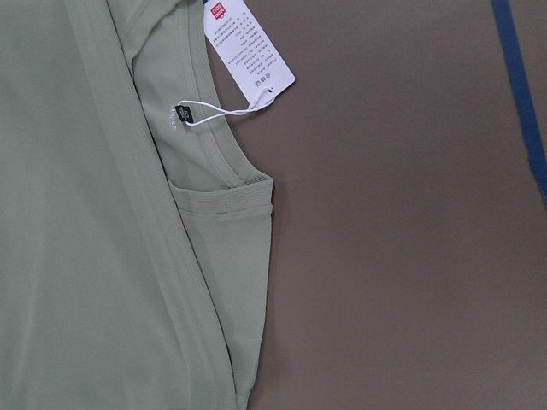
Operator: Report the depth value at the spot at pixel (x=520, y=163). (in mm)
Robot: 252
Operator: Is the spot at pixel (x=414, y=21) more in the foreground than the spot at pixel (x=241, y=78)? (yes/no)
Robot: Yes.
Operator: In terms of distance to the camera, which is greater: the spot at pixel (x=162, y=370) or the spot at pixel (x=484, y=223)?
Robot: spot at pixel (x=162, y=370)
